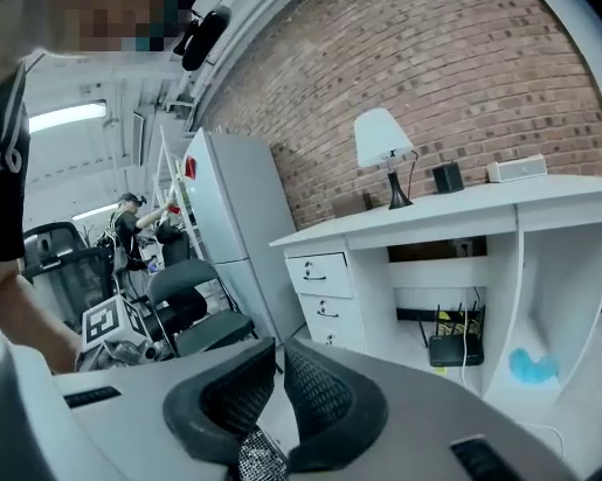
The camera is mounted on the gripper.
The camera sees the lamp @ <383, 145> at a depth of 0.56 meters.
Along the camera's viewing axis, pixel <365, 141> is 0.60 meters out.
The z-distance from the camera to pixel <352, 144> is 1.03 meters.
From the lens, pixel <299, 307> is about 1.31 meters away.
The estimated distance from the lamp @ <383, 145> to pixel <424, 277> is 0.70 meters.
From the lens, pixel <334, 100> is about 0.99 meters away.
